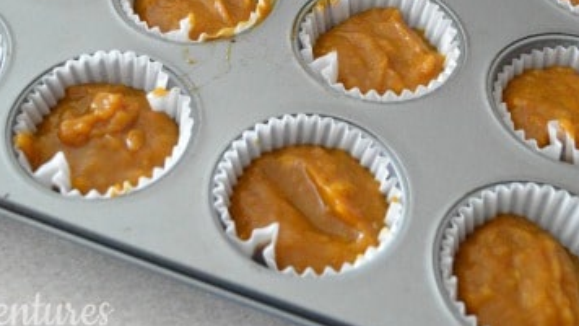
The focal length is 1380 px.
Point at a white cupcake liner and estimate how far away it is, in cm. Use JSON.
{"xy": [304, 136], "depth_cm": 51.5}
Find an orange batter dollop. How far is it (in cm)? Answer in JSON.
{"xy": [103, 136], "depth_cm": 51.2}
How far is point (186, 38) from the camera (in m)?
0.545
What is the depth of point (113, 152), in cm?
50.7
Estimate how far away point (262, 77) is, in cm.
52.3
